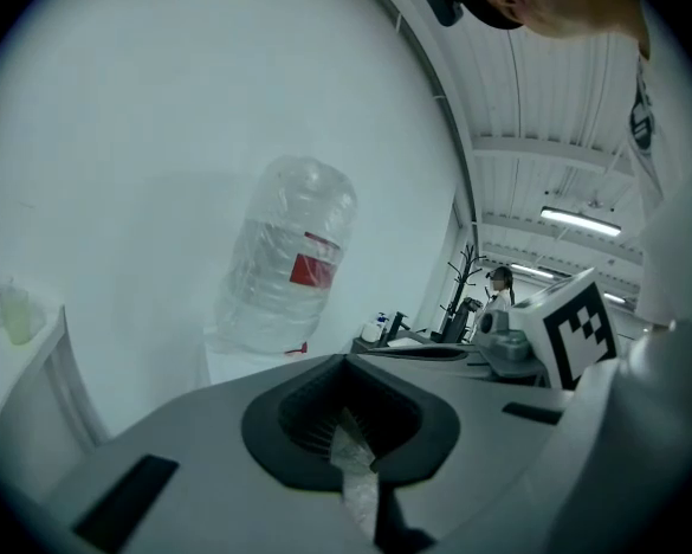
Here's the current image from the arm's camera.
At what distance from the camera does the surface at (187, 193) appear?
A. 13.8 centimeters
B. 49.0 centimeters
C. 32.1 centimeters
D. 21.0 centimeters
C

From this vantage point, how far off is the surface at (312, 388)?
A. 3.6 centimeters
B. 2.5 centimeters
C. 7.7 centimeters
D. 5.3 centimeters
C

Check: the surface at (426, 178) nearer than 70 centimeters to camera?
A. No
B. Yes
A

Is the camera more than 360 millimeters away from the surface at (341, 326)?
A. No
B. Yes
B

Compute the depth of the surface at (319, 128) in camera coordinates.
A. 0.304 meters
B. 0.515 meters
B

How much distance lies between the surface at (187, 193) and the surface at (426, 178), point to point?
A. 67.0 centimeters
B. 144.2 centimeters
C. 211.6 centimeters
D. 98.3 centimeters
B

